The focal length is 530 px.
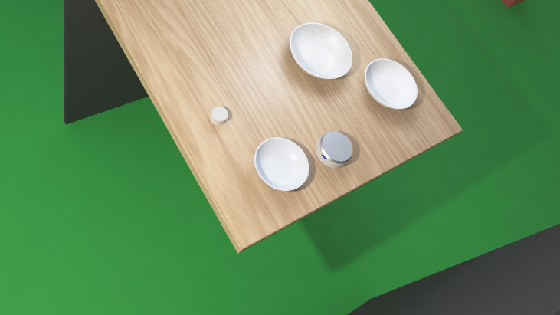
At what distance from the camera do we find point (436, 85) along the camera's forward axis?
9.196 feet

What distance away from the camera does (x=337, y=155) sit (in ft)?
4.058

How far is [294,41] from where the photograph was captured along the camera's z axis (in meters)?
1.356

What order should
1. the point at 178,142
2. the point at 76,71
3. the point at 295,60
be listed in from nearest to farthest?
the point at 178,142
the point at 295,60
the point at 76,71

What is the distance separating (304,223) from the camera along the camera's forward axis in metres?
2.194

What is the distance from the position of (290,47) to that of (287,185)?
35.6 centimetres

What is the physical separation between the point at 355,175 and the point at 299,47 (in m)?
0.366

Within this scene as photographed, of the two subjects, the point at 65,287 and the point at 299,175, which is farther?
the point at 65,287

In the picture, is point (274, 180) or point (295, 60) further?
point (295, 60)

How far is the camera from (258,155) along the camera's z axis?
1.184m

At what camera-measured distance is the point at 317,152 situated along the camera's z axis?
4.102ft

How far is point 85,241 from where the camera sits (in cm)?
186.1

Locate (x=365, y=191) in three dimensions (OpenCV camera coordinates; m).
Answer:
(0.372, 0.151, 2.364)

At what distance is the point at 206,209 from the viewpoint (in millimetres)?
2070

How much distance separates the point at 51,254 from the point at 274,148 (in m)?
1.030

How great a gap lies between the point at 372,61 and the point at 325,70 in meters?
0.128

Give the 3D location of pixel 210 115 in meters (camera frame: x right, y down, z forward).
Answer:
(-0.157, -0.095, 1.197)

